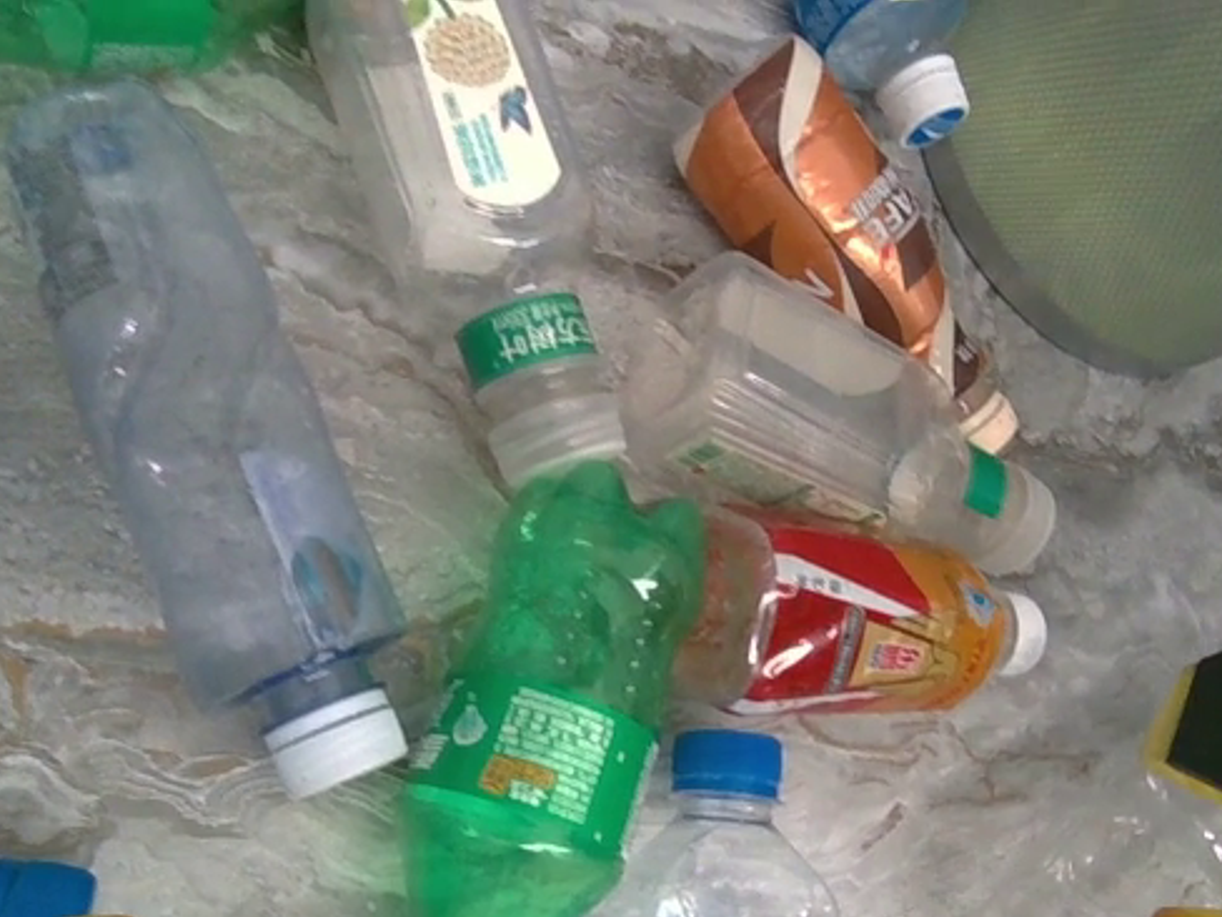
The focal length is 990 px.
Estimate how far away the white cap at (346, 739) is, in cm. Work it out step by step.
Real span ≈ 3.1 cm
Opposite edges: (275, 768), (396, 720)
Span in pixels = √((396 - 275)² + (768 - 720)²) = 130 px
Depth = focal length · real span / span in pixels = 990 · 3.1 / 130 = 23.6 cm
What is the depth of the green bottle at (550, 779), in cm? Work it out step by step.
Real span ≈ 5.5 cm
Opposite edges: (424, 740), (634, 805)
Span in pixels = √((634 - 424)² + (805 - 740)²) = 220 px
Depth = focal length · real span / span in pixels = 990 · 5.5 / 220 = 24.8 cm
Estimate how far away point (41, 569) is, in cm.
25.5
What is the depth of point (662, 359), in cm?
32.0
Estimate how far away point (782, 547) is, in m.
0.27
